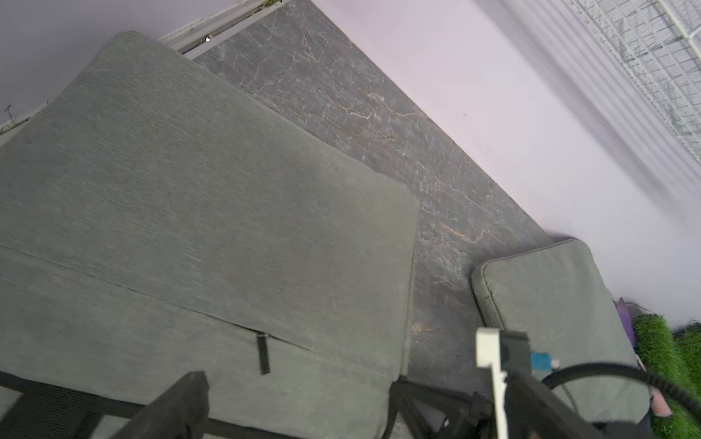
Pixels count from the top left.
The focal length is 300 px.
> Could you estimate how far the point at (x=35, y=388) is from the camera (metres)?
0.207
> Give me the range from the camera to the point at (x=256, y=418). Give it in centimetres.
25.5
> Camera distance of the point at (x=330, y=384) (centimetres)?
28.1
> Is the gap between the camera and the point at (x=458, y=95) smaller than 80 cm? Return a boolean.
True
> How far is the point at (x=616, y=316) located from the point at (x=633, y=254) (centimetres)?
15.6
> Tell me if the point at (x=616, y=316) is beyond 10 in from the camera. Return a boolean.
True
